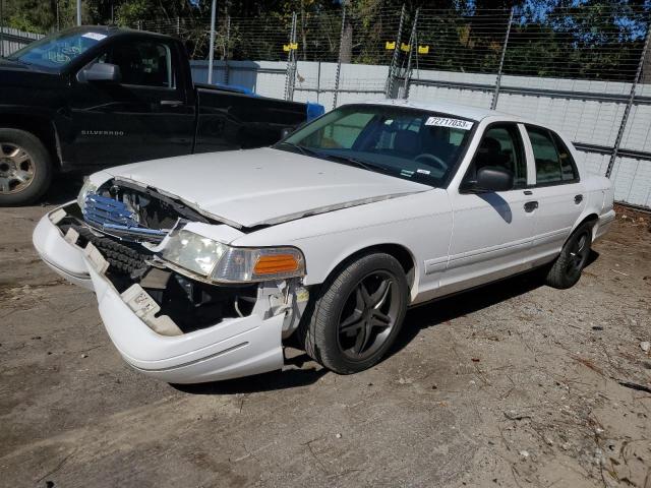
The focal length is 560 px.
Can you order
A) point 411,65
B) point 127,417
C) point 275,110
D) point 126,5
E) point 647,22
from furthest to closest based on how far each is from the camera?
point 126,5
point 411,65
point 647,22
point 275,110
point 127,417

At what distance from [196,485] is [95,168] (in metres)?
4.59

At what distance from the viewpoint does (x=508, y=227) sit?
4.07 meters

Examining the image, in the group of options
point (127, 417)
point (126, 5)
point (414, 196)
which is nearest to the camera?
point (127, 417)

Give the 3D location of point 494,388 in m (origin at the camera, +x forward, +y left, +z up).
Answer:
(3.44, -1.04, -0.89)

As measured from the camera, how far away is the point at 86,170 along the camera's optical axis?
609cm

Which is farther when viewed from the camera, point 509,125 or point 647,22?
point 647,22

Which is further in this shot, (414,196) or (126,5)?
(126,5)

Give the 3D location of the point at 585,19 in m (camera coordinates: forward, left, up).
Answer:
(10.84, -5.03, 4.34)

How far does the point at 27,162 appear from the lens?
18.8ft

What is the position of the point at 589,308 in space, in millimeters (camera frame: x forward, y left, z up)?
(5098, -2400, -587)

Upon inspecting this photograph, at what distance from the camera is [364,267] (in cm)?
308

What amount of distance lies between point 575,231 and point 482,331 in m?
1.65

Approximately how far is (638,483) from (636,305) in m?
3.08

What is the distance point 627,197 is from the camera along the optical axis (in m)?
9.68

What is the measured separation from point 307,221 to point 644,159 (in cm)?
858

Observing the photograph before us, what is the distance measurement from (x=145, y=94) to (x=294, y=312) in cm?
424

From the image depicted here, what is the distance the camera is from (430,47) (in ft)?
43.0

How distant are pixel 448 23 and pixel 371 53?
115 inches

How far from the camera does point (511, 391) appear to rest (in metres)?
3.42

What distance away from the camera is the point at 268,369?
2.83 metres

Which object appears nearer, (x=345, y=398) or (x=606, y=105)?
(x=345, y=398)

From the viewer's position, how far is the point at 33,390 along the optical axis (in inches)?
112
